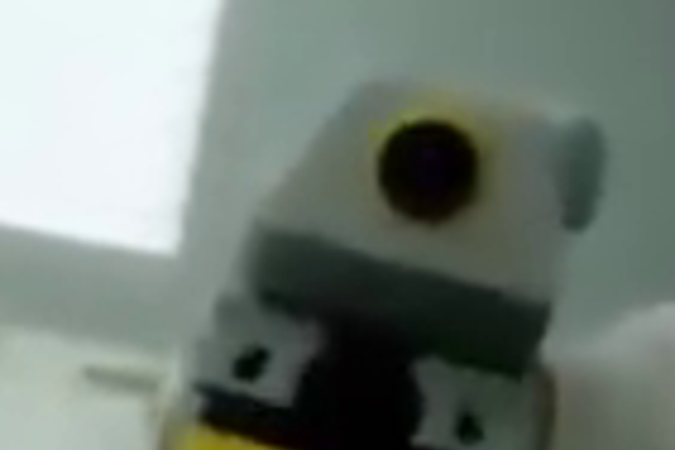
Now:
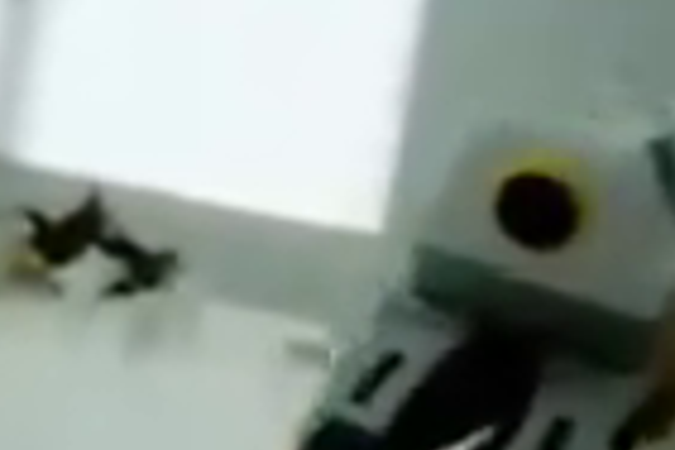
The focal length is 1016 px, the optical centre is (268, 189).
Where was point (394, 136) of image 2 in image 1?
[190, 158]
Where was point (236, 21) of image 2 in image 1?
[31, 45]
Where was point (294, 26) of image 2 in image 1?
[88, 49]
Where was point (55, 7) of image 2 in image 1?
out of view
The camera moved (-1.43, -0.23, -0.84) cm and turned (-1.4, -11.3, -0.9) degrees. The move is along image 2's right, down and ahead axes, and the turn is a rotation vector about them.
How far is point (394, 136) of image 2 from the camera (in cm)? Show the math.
In image 1: (190, 158)
Lens distortion: small
Corrected for the turn = (190, 158) rotated by (1.4, 11.3, 0.9) degrees = (392, 133)
Disparity in y = 133 - 136 = -3 px, too small to triangulate
Depth ≈ 243.5 cm
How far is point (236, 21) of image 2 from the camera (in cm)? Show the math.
In image 1: (31, 45)
Lens distortion: small
Corrected for the turn = (31, 45) rotated by (1.4, 11.3, 0.9) degrees = (237, 21)
Disparity in x = 237 - 236 = 1 px, too small to triangulate
Depth ≈ 251.3 cm
